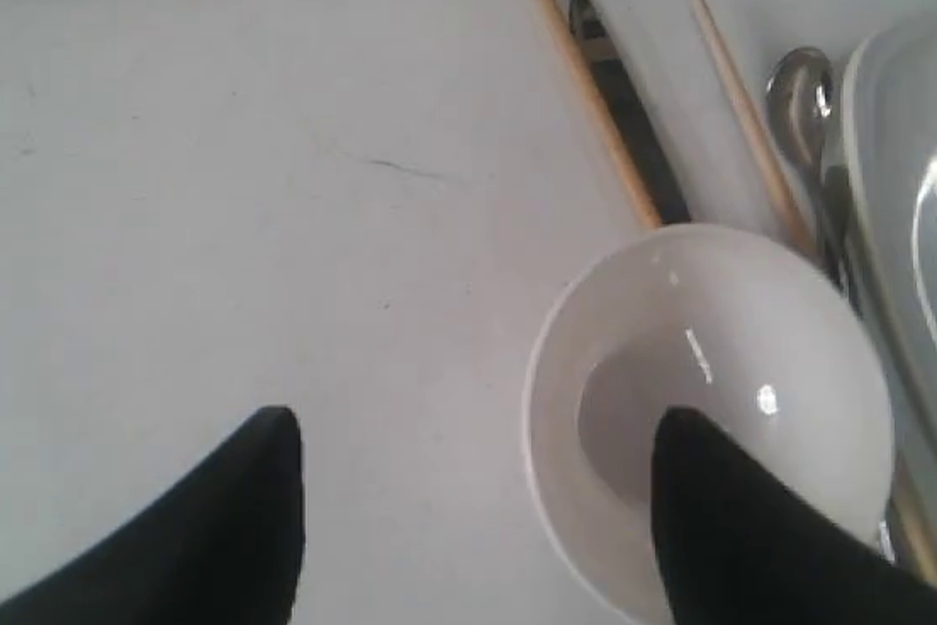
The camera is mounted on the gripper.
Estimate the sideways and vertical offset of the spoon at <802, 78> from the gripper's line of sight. That's 12.4 centimetres right and 1.9 centimetres up.
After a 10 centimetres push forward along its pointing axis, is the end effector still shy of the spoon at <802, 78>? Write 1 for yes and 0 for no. 1
